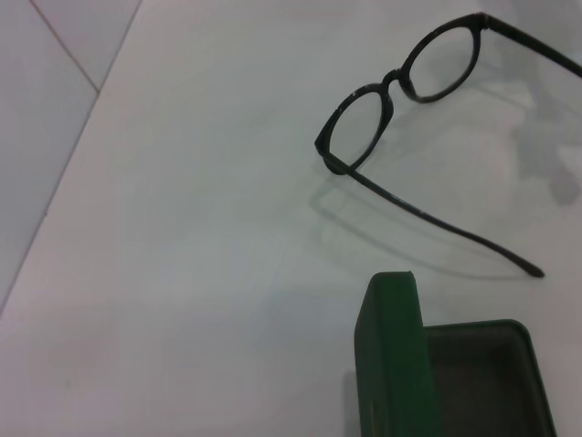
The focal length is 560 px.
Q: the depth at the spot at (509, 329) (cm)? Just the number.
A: 26.9
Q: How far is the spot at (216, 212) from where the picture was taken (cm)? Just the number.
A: 39.3
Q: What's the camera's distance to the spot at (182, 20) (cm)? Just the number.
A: 55.7
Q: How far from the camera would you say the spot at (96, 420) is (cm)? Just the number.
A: 32.5
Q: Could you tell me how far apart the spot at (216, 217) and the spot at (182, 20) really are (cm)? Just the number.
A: 26.4
